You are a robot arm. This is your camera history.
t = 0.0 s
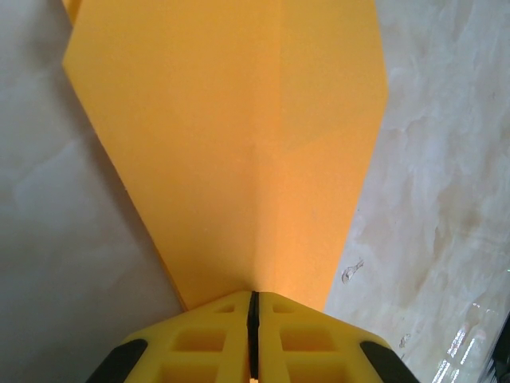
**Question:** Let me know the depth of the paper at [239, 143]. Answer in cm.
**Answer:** 7.7 centimetres from the camera.

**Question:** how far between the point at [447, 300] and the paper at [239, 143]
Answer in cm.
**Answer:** About 18.3 centimetres.

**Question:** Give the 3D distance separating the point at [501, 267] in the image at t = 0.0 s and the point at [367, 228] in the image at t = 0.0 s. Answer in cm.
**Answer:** I'd say 19.9 centimetres.

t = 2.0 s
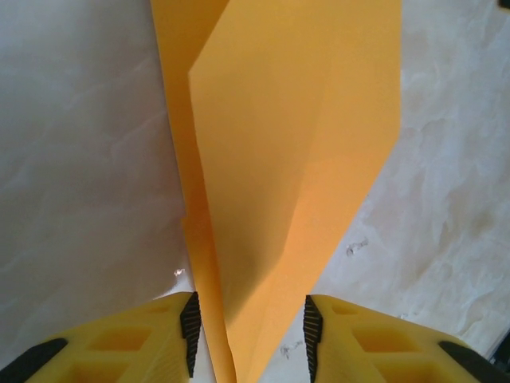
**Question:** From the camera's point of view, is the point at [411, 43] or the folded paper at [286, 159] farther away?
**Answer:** The point at [411, 43] is further.

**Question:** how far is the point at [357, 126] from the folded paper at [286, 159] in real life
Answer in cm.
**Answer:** Roughly 3.7 centimetres.

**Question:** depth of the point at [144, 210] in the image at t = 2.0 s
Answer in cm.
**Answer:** 9.2 centimetres.

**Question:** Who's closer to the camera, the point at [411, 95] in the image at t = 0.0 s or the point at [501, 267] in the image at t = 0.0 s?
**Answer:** The point at [411, 95] in the image at t = 0.0 s is closest.

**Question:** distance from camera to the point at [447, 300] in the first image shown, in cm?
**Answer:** Around 18.9 centimetres.

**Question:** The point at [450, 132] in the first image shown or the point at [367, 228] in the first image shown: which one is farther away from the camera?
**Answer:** Farther: the point at [450, 132] in the first image shown

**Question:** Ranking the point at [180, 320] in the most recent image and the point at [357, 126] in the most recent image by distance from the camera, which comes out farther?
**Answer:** The point at [357, 126] in the most recent image sits farther back.

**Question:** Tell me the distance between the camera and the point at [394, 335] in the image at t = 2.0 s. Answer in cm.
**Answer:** Close to 6.8 centimetres.

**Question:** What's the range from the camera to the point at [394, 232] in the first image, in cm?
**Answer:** Approximately 14.0 centimetres.

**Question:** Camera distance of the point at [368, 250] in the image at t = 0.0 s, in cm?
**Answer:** Approximately 12.9 centimetres.

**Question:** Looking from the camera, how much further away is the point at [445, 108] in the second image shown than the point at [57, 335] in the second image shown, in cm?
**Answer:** Estimated 8.8 centimetres.

